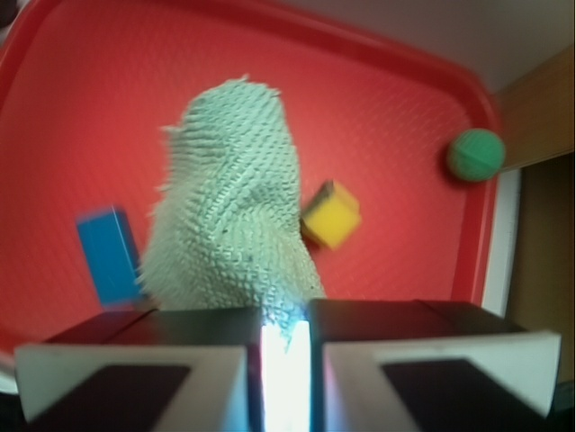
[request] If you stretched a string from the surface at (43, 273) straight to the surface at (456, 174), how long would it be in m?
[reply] 0.355 m
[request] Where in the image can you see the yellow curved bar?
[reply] yellow curved bar not visible
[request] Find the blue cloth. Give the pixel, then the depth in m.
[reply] blue cloth not visible
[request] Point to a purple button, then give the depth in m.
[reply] not in this picture
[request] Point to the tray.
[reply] (109, 109)
